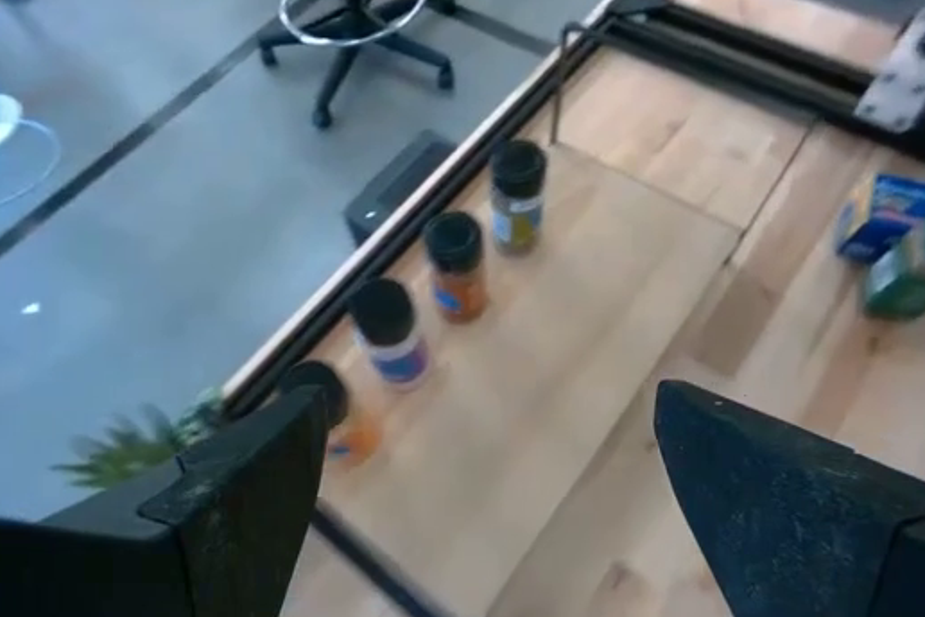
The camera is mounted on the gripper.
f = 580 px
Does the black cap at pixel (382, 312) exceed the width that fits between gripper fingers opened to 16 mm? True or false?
True
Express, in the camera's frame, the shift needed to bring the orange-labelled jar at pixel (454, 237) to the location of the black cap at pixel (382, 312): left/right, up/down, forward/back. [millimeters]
Left: 49 mm, down: 53 mm, back: 29 mm
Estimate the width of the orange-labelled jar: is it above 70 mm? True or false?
False
